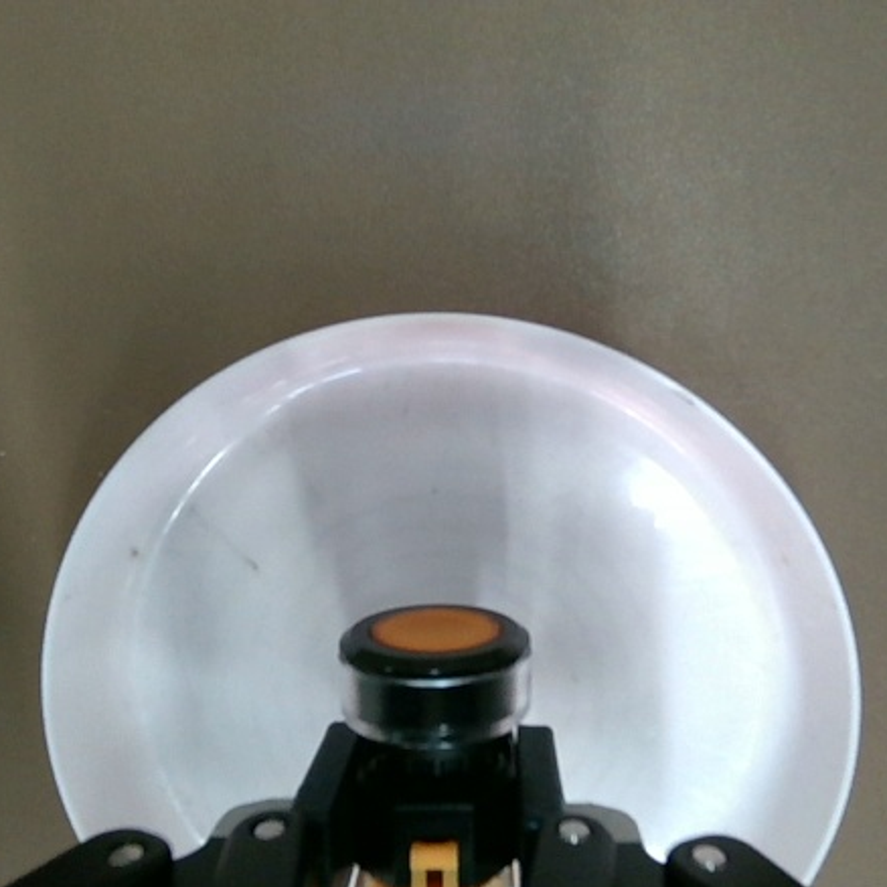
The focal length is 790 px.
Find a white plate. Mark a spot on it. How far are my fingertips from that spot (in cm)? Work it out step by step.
Where the fingertips would meet: pixel (446, 775), depth: about 16.4 cm
White plate: pixel (377, 464), depth: about 17.6 cm
Forward = object depth - fingertip depth = 17.6 - 16.4 = 1.2 cm
Right of the fingertips: about -1.6 cm
Down from the fingertips: about -6.5 cm
Distance = sqrt(forward^2 + right^2 + down^2) = sqrt(1.2^2 + (-1.6)^2 + (-6.5)^2) = 6.8 cm
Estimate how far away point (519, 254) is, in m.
0.172
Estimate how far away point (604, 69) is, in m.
0.164
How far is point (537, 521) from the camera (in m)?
0.179
